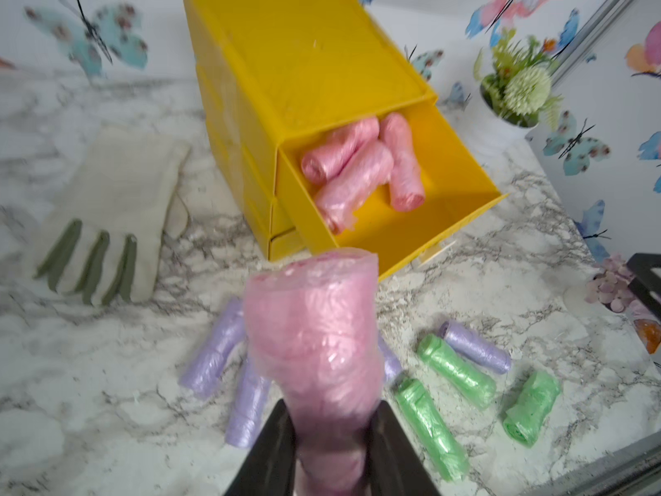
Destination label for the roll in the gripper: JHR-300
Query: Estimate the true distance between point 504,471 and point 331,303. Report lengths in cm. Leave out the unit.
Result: 45.1
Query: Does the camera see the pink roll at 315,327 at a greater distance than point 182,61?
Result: No
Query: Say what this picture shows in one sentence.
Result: A gripper holds a pink plastic roll in front of an open yellow drawer with more pink rolls in it, while purple and green rolls and a glove lie on a marble-patterned surface.
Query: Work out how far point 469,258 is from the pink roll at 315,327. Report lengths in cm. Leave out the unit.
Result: 48.1
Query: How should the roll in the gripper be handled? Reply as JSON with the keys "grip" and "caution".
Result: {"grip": "gentle but firm around the middle", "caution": "avoid tearing or unrolling the thin plastic"}
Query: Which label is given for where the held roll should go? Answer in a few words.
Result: Label JHR-300
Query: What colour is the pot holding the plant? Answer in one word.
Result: White
